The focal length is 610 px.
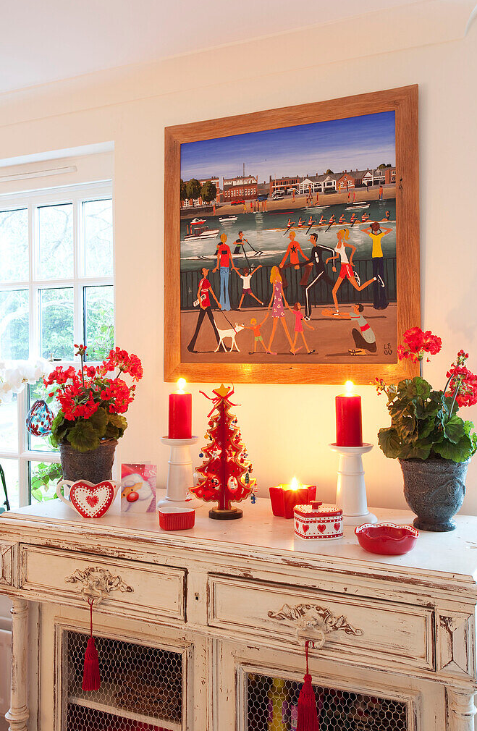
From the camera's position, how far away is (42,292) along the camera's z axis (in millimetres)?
2353

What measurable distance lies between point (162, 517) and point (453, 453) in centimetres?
69

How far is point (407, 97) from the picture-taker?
5.29ft

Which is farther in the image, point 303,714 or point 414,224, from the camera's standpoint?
point 414,224

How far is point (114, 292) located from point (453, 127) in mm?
1138

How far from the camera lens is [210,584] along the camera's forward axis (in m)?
1.37

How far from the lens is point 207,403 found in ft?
6.20

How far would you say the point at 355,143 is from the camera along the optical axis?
167 cm

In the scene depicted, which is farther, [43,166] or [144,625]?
[43,166]

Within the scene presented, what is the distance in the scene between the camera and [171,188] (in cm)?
190

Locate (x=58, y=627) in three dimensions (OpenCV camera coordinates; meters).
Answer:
(-0.49, 0.71, 1.64)

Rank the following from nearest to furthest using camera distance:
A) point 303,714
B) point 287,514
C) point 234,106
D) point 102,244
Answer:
point 303,714, point 287,514, point 234,106, point 102,244

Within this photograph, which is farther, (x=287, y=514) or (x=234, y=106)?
(x=234, y=106)

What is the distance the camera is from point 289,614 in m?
1.29

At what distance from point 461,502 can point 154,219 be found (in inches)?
48.9

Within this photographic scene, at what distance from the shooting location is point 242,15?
1.64m

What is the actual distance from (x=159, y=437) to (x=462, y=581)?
42.3 inches

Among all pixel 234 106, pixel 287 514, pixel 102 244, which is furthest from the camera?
pixel 102 244

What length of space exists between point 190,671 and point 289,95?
158 centimetres

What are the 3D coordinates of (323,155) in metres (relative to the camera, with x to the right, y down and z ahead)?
(0.24, -0.59, 1.71)

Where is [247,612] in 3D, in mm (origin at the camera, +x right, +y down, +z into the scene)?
(20, 541, 1331)

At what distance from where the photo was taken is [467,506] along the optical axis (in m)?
1.57

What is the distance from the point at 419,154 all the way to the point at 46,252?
144cm
